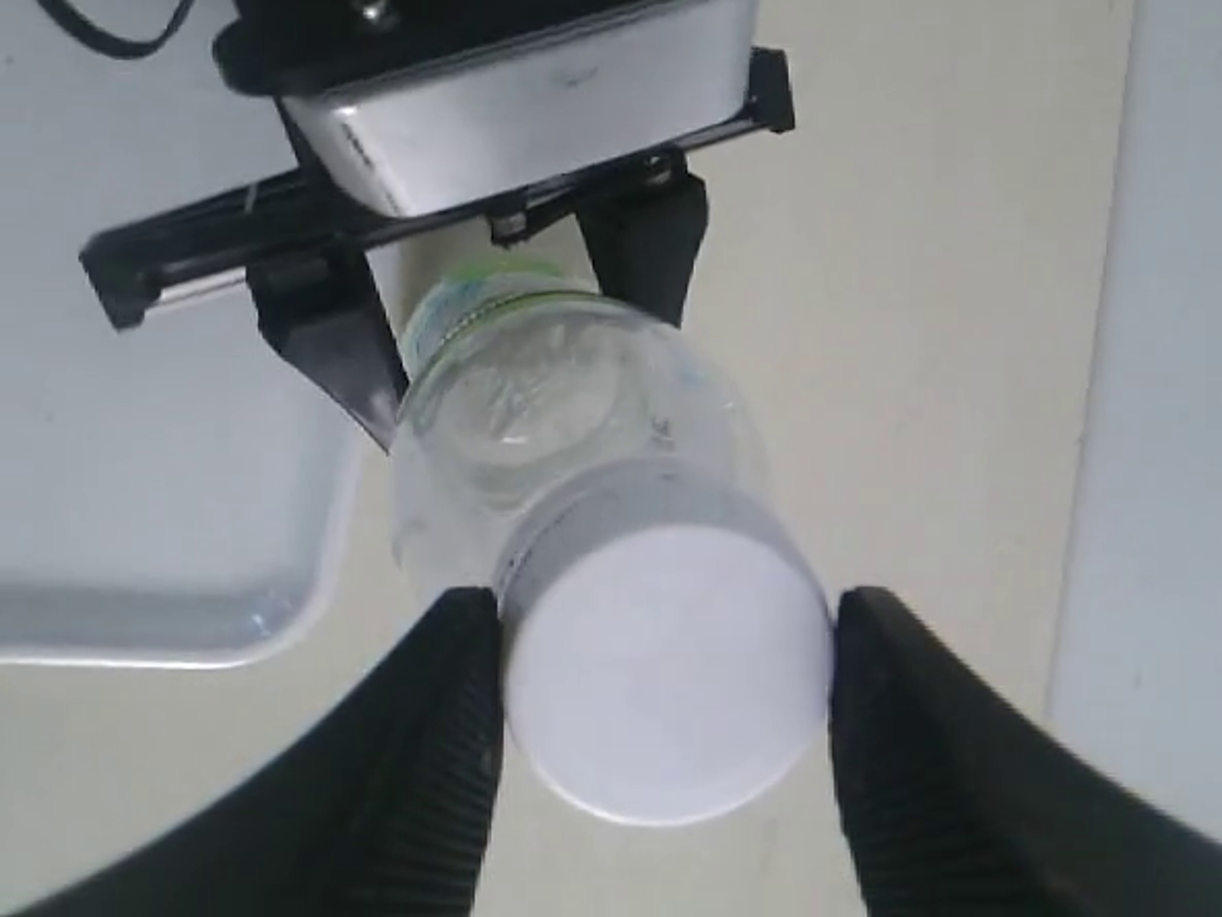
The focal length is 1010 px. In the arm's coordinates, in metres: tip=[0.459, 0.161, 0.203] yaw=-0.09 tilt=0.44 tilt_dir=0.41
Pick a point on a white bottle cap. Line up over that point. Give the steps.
White bottle cap: pixel (661, 680)
Spot straight below the gripper: (384, 382)
Offset right in the image ≈ -0.010 m (measured in the arm's xy plane; from this camera angle, the point appears right of the landing spot)
Offset up in the image ≈ 0.009 m (measured in the arm's xy plane; from this camera angle, the point appears below the landing spot)
Image right, in the arm's axes = (cos(yaw), sin(yaw)) = (cos(-0.09), sin(-0.09)) = (0.996, -0.090)
Image up, in the arm's axes = (-sin(yaw), cos(yaw)) = (0.090, 0.996)
Move = offset right × image right + offset up × image up = -0.010 × (0.996, -0.090) + 0.009 × (0.090, 0.996) = (-0.009, 0.010) m
New position = tip + move = (0.459, 0.161) + (-0.009, 0.010) = (0.450, 0.171) m
Length of the move = √((-0.009)² + 0.010²) = 0.013 m
Lined up before moving (within 0.02 m)? 0.013 < 0.02, so yes
